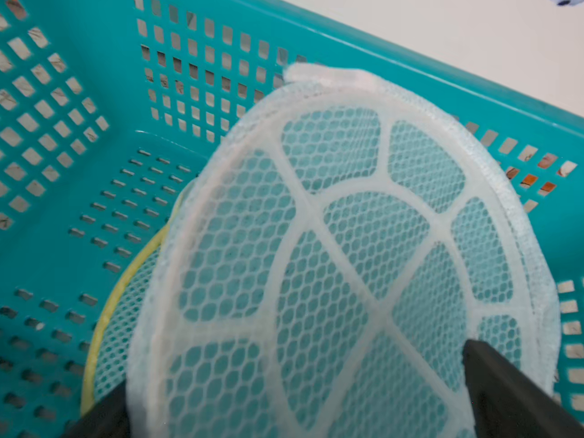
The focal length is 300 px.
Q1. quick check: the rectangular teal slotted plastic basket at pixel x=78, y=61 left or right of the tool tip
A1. left

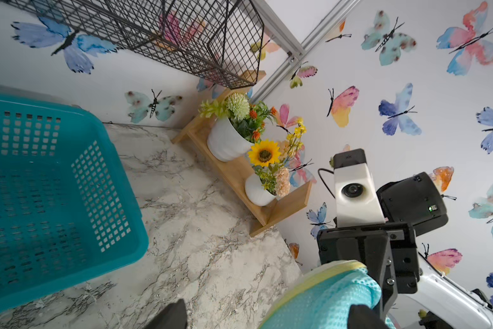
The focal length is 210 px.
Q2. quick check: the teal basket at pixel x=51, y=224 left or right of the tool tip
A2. left

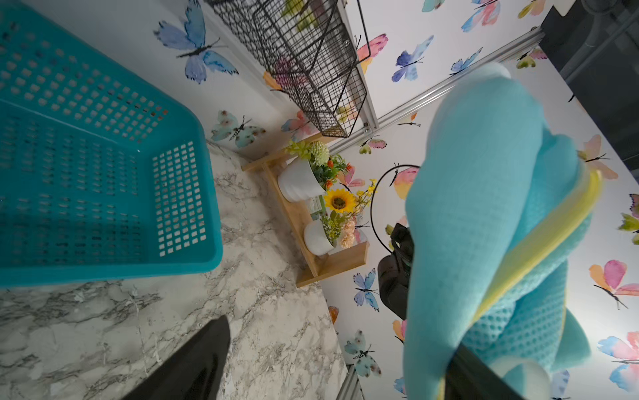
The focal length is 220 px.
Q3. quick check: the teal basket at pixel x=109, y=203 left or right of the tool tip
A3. left

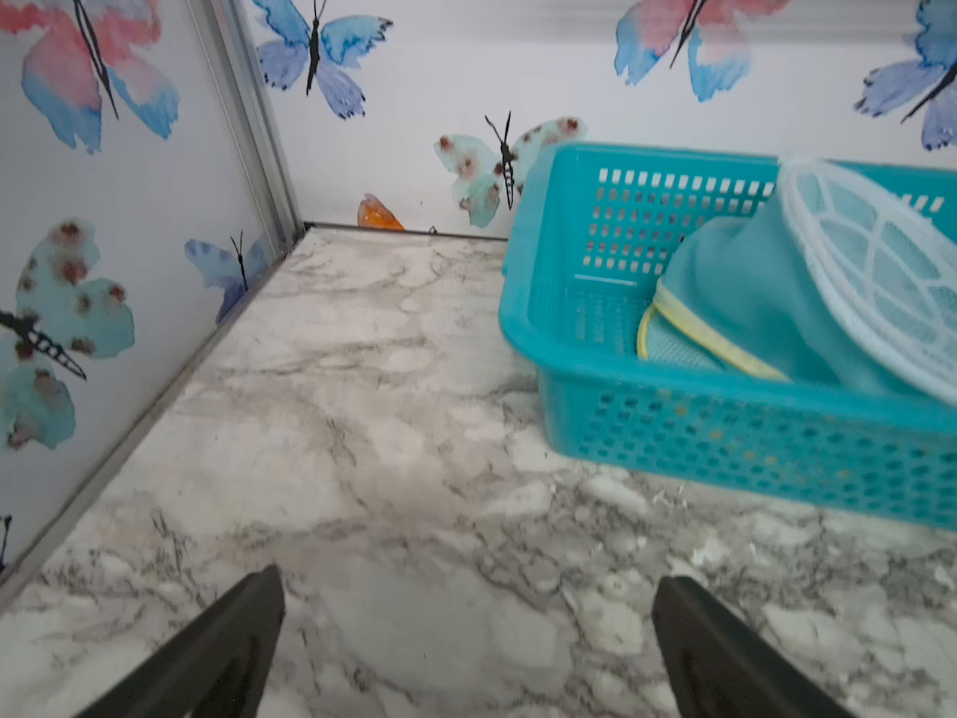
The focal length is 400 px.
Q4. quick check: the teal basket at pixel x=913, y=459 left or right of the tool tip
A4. right

